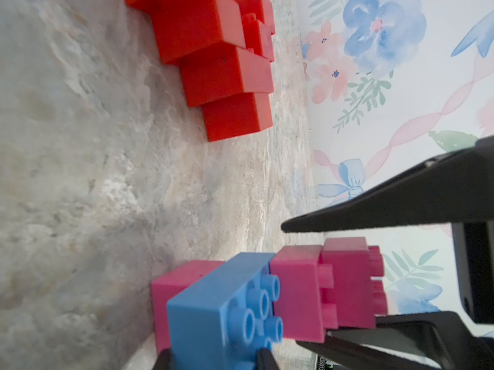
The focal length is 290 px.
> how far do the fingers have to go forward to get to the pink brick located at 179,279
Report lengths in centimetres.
around 2.6 cm
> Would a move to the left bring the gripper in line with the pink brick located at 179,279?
yes
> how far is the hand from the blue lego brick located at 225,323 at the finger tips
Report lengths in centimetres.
around 2.2 cm
